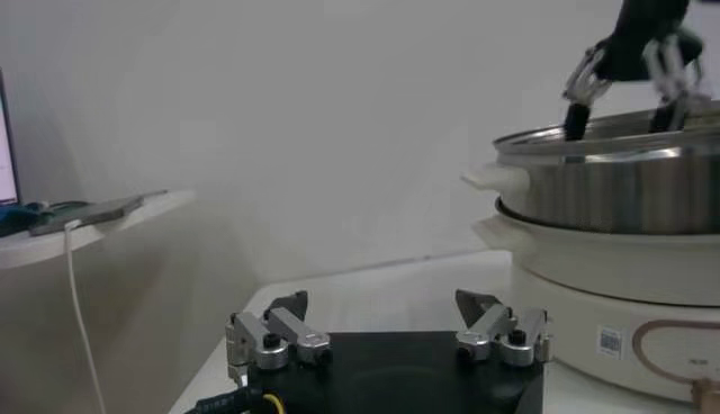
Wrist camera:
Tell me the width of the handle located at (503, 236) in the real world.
1.1 in
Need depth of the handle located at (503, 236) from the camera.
13.9 in
